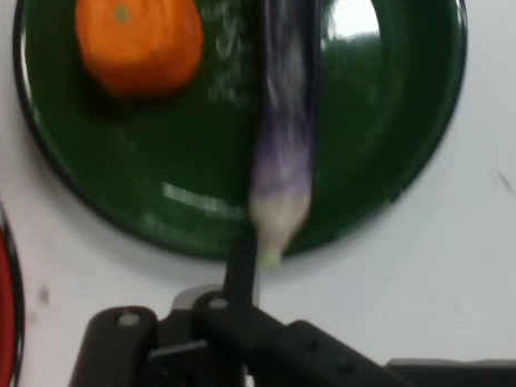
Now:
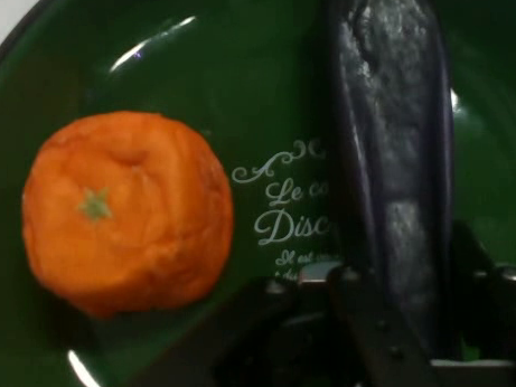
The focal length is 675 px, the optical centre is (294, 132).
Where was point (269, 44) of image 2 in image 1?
out of view
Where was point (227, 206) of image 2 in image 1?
[199, 26]
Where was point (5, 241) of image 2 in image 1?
[57, 46]
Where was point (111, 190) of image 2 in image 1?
[130, 5]
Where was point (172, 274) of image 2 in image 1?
[167, 57]
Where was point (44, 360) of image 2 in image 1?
[85, 119]
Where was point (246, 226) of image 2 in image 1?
[211, 44]
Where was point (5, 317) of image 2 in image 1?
[60, 92]
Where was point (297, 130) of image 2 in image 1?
out of view
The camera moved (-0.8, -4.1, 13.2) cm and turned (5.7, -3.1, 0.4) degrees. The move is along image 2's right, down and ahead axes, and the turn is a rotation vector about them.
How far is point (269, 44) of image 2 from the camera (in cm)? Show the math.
Match in image 1: out of view, so can't triangulate
Depth by eye ≈ 23.7 cm
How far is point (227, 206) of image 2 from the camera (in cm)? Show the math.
Match in image 1: (199, 26)
Lens distortion: small
With the camera's turn undone = (199, 26) rotated by (-5.7, 3.1, -0.4) degrees = (236, 95)
Shift in y = 95 − 206 = -111 px
Pixels from centre = 95 − 132 = -37 px
Depth = (focal length × move down − pixels from centre × move ahead) ÷ shift = (675 × (-4.1) − (-37) × 13.2) ÷ (-111) = (-2767.5 − (-488.4)) ÷ (-111) = -2279.1 ÷ (-111) = 20.5 cm
